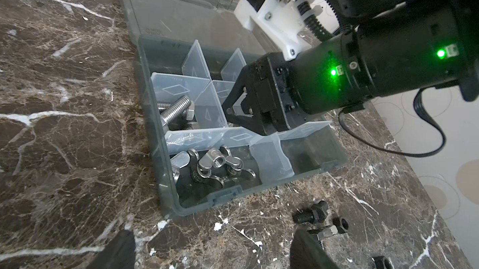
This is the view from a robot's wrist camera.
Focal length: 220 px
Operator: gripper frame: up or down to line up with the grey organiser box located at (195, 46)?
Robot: up
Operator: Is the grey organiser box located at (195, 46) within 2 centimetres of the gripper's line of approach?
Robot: nope
